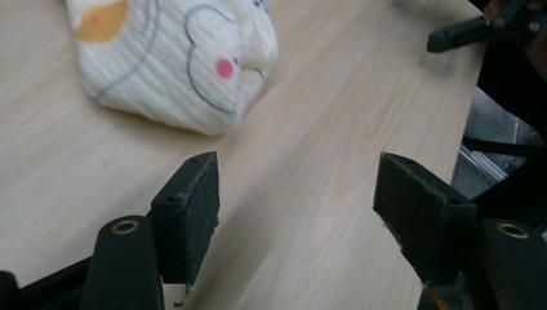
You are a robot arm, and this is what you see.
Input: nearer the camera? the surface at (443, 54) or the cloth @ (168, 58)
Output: Going with the cloth @ (168, 58).
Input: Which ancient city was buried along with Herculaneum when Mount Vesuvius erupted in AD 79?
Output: Pompeii was buried along with Herculaneum in that eruption.
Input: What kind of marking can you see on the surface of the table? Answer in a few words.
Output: Light wood grain
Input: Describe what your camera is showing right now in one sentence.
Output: A quilted white cloth with a cartoon-like print lies on a pale wooden table, with my dark gripper jaws in the foreground and part of another dark device at the upper right.
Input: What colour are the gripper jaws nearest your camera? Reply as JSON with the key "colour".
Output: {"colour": "black"}
